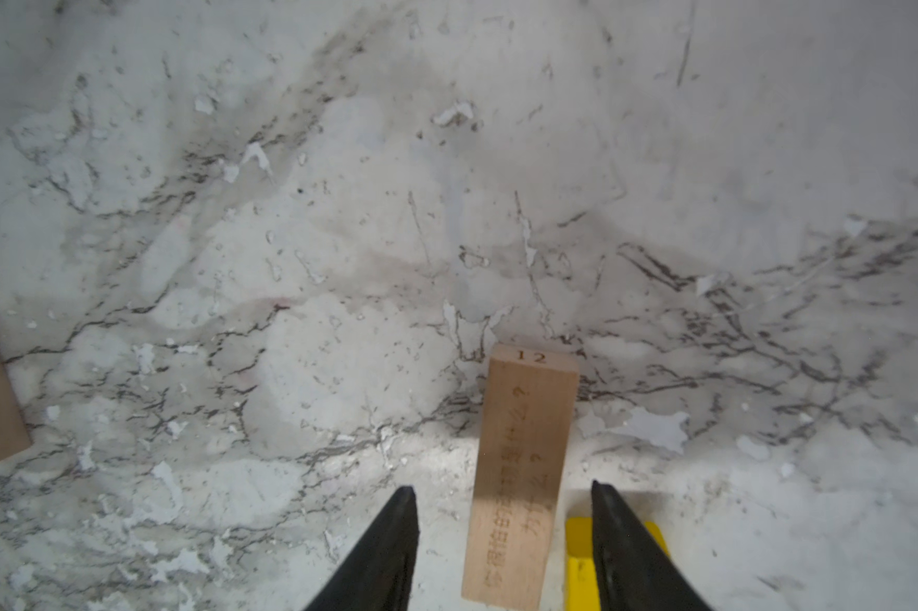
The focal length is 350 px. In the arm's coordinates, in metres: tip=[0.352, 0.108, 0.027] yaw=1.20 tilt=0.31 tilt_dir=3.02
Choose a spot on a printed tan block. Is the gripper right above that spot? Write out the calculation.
Printed tan block: at (520, 476)
Spot straight below the gripper: (498, 492)
Gap right in the image: about 0.006 m
Gap up in the image: about 0.006 m
Image right, in the arm's axes = (cos(yaw), sin(yaw)) = (cos(1.20), sin(1.20)) = (0.362, 0.932)
Image up, in the arm's axes = (-sin(yaw), cos(yaw)) = (-0.932, 0.362)
Move = gap right * image right + gap up * image up = 0.006 * (0.362, 0.932) + 0.006 * (-0.932, 0.362) = (-0.003, 0.008) m
Goal = tip + move = (0.352, 0.108) + (-0.003, 0.008) = (0.349, 0.116) m
Distance to move = sqrt((-0.003)^2 + 0.008^2) = 0.009 m
Lined up (within 0.02 m)? 0.009 < 0.02, so yes
